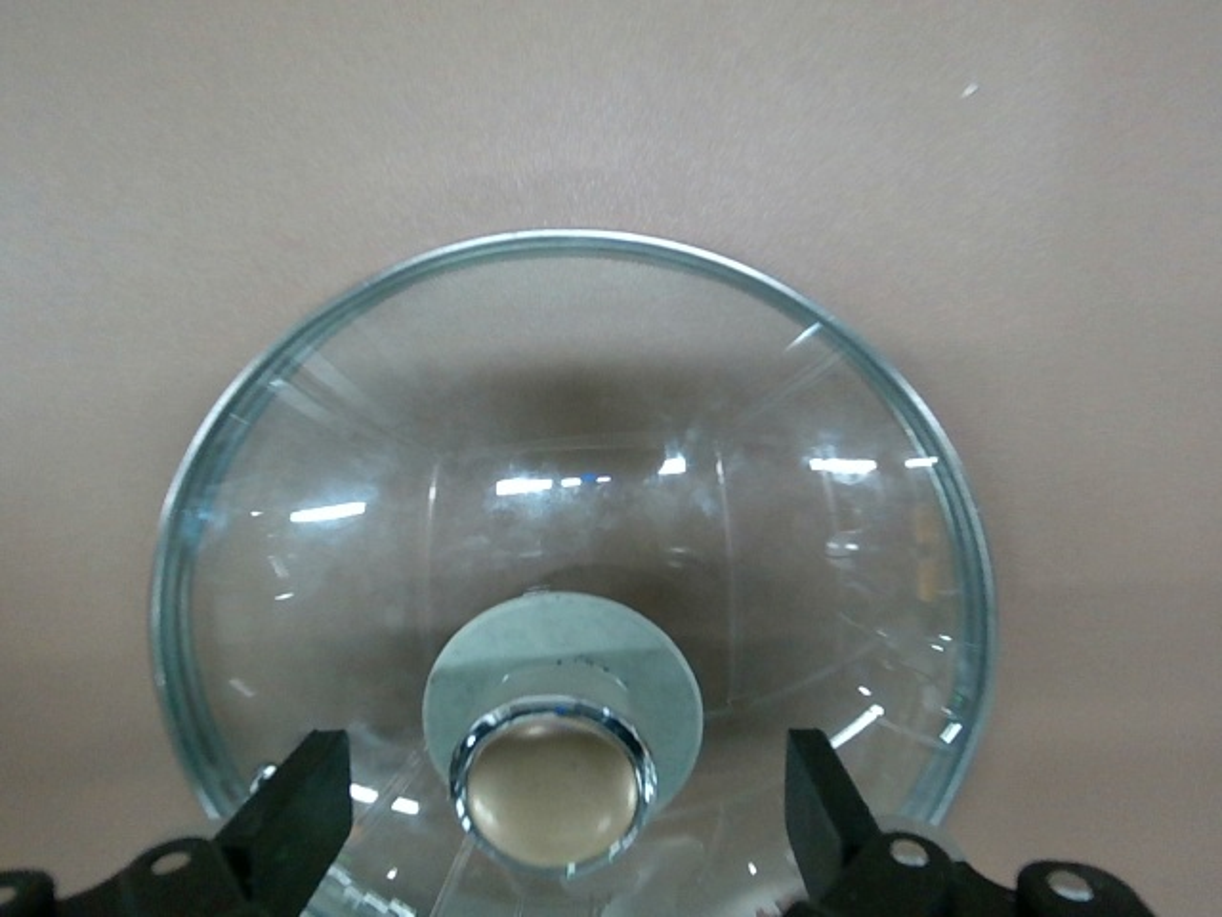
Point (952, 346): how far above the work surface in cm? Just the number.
0.0
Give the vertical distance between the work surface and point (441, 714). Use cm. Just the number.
4.0
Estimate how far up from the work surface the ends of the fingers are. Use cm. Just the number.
5.5
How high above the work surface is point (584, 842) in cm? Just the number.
6.4
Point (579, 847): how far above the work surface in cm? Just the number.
6.5
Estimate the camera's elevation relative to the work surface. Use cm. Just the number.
20.3
